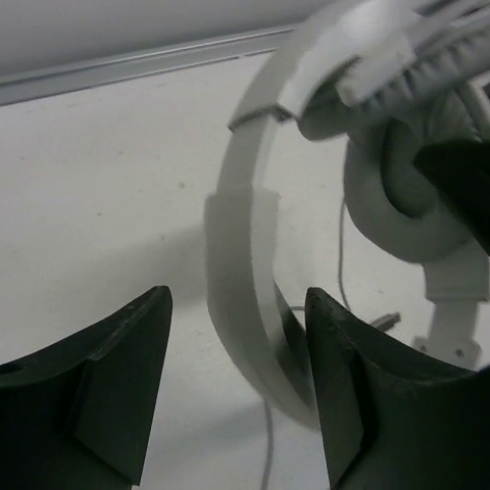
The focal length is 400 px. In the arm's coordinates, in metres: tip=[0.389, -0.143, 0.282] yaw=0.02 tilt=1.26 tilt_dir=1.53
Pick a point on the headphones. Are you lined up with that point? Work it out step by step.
Headphones: pixel (379, 71)
Where the gripper would land if it went straight down: (236, 294)
Gap right in the picture ≈ 0.040 m
Gap up in the picture ≈ 0.067 m
Picture right, in the arm's axes = (cos(yaw), sin(yaw)) = (cos(0.02), sin(0.02)) = (1.000, 0.020)
Picture up, in the arm's axes = (-sin(yaw), cos(yaw)) = (-0.020, 1.000)
Move = gap right × picture right + gap up × picture up = 0.040 × (1.000, 0.020) + 0.067 × (-0.020, 1.000) = (0.039, 0.068) m
New position = tip + move = (0.389, -0.143) + (0.039, 0.068) = (0.428, -0.075) m
Distance to move = √(0.039² + 0.068²) = 0.078 m
Lined up (within 0.02 m)? 0.078 ≥ 0.02, so no
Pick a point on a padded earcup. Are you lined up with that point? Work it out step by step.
Padded earcup: pixel (397, 209)
Where the gripper would land if it went straight down: (236, 294)
Gap right in the picture ≈ 0.108 m
Gap up in the picture ≈ 0.074 m
Picture right, in the arm's axes = (cos(yaw), sin(yaw)) = (cos(0.02), sin(0.02)) = (1.000, 0.020)
Picture up, in the arm's axes = (-sin(yaw), cos(yaw)) = (-0.020, 1.000)
Move = gap right × picture right + gap up × picture up = 0.108 × (1.000, 0.020) + 0.074 × (-0.020, 1.000) = (0.107, 0.076) m
New position = tip + move = (0.389, -0.143) + (0.107, 0.076) = (0.496, -0.067) m
Distance to move = √(0.107² + 0.076²) = 0.131 m
Lined up (within 0.02 m)? 0.131 ≥ 0.02, so no
